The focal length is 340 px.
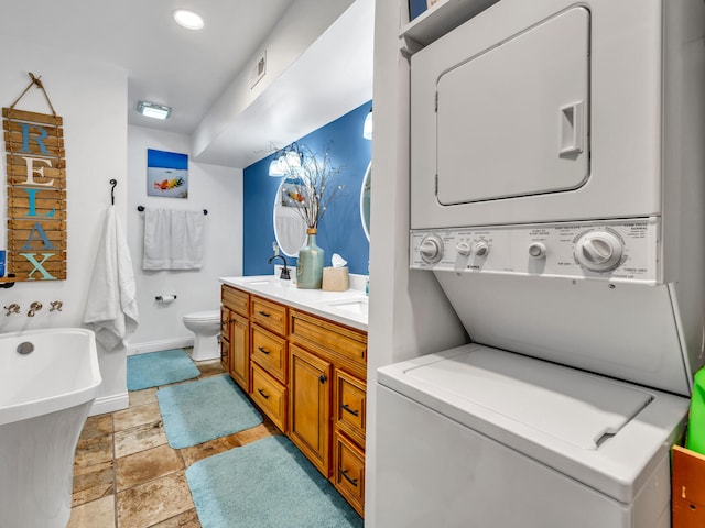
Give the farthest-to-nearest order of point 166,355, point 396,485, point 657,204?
1. point 166,355
2. point 396,485
3. point 657,204

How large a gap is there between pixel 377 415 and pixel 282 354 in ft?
3.74

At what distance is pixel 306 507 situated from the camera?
1.60 metres

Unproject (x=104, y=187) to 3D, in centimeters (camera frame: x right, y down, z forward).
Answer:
(-186, -57, 254)

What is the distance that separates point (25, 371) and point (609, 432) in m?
2.92

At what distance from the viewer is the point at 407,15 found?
1057mm

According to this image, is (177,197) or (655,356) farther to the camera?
(177,197)

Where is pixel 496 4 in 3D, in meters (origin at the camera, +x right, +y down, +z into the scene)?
(0.34, -0.62, 0.82)

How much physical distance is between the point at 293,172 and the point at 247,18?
1.28 metres

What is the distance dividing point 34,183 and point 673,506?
3382 millimetres

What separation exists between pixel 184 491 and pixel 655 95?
89.3 inches

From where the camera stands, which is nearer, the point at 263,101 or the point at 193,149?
the point at 263,101

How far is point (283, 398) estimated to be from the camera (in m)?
2.02

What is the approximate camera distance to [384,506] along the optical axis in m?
0.96

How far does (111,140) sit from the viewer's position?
2.54 metres

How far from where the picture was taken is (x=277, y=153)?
133 inches

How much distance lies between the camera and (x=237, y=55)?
244cm

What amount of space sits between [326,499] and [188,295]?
3.19m

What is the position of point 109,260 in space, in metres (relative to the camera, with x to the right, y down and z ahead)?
(-1.76, -0.03, 2.47)

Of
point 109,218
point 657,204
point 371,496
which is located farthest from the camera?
point 109,218

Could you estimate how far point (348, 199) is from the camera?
2662mm

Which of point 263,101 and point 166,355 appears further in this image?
point 166,355

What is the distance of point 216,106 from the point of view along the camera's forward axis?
10.3 ft
